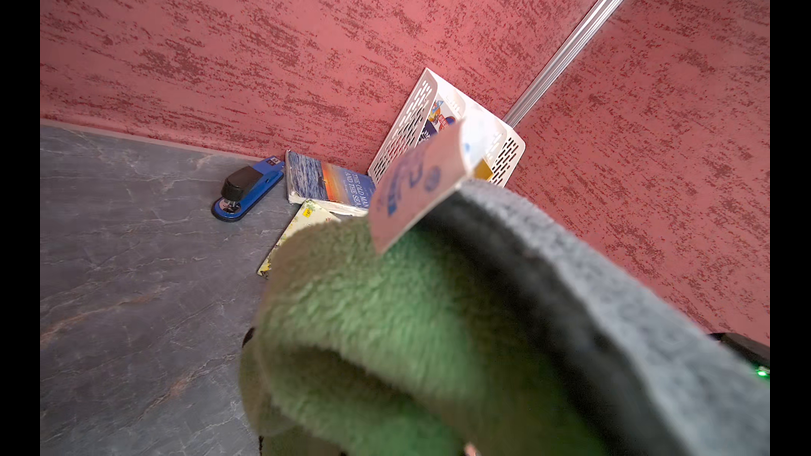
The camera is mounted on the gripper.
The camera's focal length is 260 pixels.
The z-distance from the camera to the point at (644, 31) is 0.58m.
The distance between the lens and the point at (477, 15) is 0.51m.
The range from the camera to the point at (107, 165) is 0.34m.
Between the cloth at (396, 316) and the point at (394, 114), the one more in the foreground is the cloth at (396, 316).
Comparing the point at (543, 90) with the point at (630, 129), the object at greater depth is the point at (543, 90).
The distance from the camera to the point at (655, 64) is 0.57m.
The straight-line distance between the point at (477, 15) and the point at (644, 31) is 0.41m.
